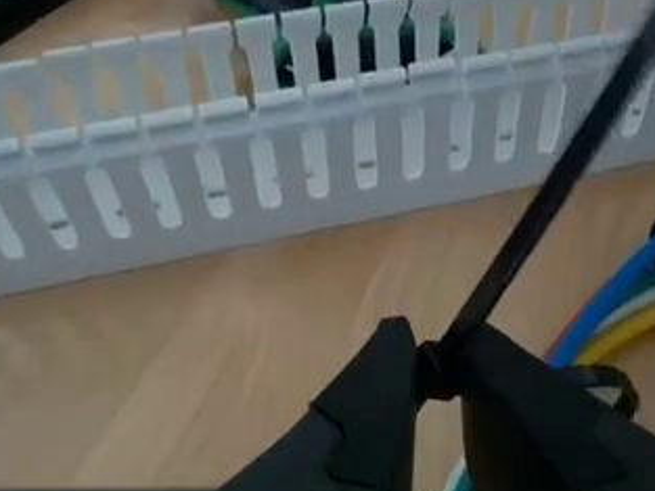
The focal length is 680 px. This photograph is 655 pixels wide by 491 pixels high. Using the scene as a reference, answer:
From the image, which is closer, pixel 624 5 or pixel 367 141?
pixel 367 141

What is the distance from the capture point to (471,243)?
0.641ft

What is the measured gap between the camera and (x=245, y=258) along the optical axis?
0.657 feet

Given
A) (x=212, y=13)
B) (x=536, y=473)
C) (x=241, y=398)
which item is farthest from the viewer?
(x=212, y=13)

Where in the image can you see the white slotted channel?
(231, 126)

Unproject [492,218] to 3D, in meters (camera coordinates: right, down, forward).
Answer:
(0.050, -0.008, 0.203)

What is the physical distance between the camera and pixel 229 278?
0.195 meters

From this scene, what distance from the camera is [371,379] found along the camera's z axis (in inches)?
3.23

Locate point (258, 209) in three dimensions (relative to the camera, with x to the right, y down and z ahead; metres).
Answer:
(-0.019, -0.010, 0.195)

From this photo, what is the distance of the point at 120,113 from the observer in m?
0.222

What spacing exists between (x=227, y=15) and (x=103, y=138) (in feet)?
0.541

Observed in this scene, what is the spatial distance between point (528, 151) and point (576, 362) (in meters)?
0.069

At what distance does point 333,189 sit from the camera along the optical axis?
0.194 m

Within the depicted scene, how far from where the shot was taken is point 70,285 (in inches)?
7.87

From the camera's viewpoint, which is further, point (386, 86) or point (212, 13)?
point (212, 13)

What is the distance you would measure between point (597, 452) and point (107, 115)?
195mm

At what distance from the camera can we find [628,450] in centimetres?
6.3

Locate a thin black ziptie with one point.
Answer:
(607, 92)

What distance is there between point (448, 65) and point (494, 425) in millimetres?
117
